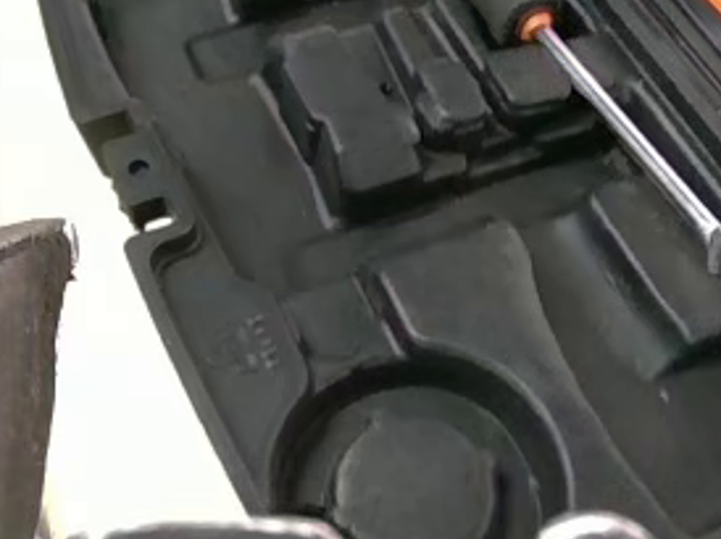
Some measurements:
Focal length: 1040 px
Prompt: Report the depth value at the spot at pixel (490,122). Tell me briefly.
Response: I'd say 10.0 in.

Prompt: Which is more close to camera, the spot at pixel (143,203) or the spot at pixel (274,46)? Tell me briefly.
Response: Closer: the spot at pixel (143,203)

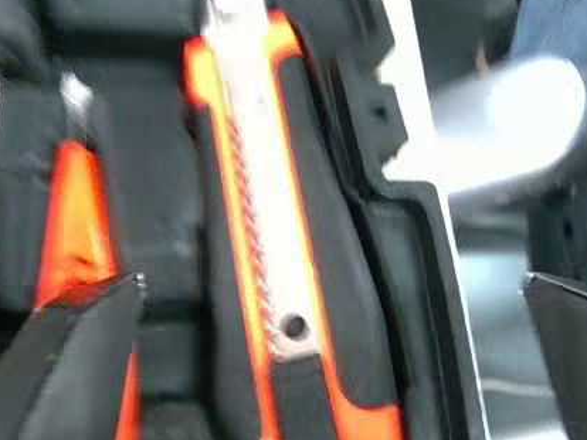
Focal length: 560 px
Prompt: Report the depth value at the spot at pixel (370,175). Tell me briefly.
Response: I'd say 5.0 in.

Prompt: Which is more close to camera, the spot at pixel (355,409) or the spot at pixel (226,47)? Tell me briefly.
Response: Closer: the spot at pixel (355,409)

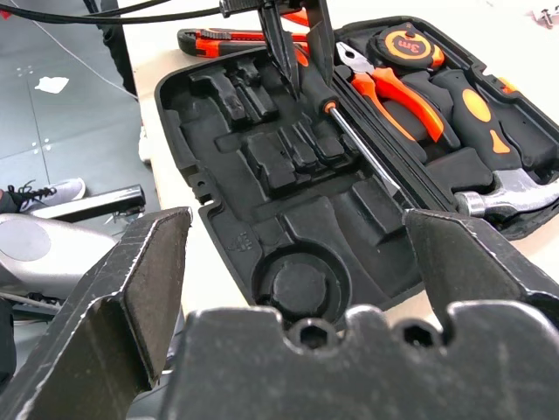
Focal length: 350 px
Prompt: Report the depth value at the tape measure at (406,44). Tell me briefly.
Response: I'd say 12.7 in.

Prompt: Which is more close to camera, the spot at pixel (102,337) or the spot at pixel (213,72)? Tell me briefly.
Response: Closer: the spot at pixel (102,337)

